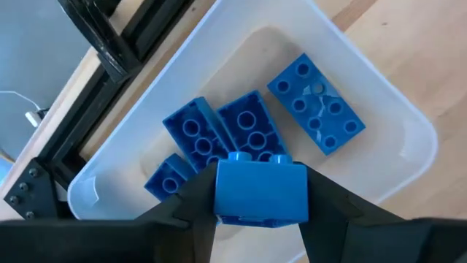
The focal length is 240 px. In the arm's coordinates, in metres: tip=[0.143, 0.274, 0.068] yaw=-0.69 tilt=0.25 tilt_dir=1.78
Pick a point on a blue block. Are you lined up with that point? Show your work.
Blue block: at (260, 186)
Where the gripper would land: (257, 174)
Gap right in the picture ≈ 0.005 m
Gap up in the picture ≈ 0.005 m (as if seen from straight overhead; perspective puts the point's pixel below the landing spot)
Picture right, in the arm's axes = (cos(yaw), sin(yaw)) = (cos(-0.69), sin(-0.69)) = (0.771, -0.637)
Picture up, in the arm's axes = (-sin(yaw), cos(yaw)) = (0.637, 0.771)
Move = gap right * picture right + gap up * picture up = 0.005 * (0.771, -0.637) + 0.005 * (0.637, 0.771) = (0.007, 0.001) m
Target = tip + move = (0.143, 0.274) + (0.007, 0.001) = (0.150, 0.275) m
Length of the move = sqrt(0.007^2 + 0.001^2) = 0.007 m
Lined up (within 0.02 m)? 0.007 < 0.02, so yes
